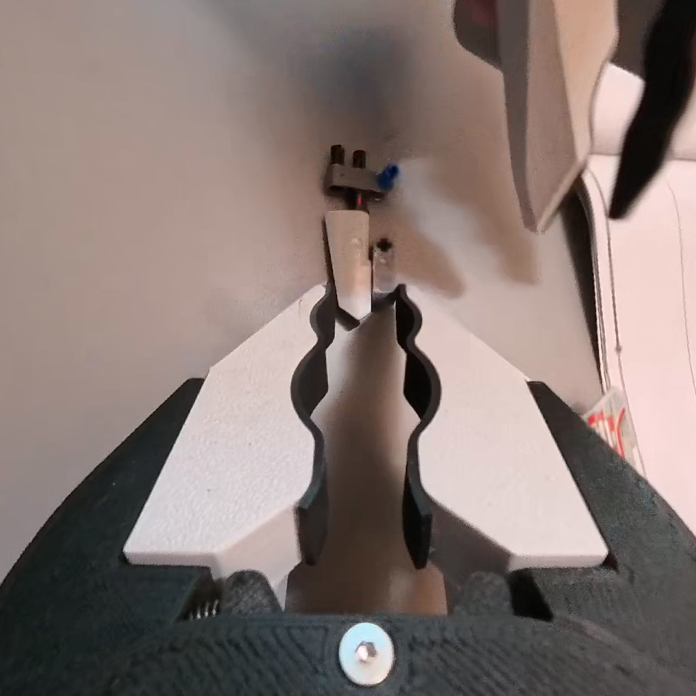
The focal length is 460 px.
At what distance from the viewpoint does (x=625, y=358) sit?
0.176m

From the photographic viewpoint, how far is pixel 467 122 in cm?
18.4

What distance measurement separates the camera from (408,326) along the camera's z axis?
122mm

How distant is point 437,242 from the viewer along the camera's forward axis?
0.170 metres

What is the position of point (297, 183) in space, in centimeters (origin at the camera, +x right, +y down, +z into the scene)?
(-1.7, -5.8, 16.2)

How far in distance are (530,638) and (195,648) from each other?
36 millimetres

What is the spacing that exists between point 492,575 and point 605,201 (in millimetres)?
165

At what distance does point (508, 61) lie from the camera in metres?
0.108

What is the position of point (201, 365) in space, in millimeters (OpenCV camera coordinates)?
(-44, 5, 143)

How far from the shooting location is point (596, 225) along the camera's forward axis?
172 millimetres

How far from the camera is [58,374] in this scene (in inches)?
5.28

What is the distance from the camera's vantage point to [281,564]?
74 mm

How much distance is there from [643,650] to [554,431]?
0.113 feet

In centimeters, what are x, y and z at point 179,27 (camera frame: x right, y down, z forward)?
(-5.9, -11.4, 16.3)

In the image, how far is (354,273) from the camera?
15.2 centimetres
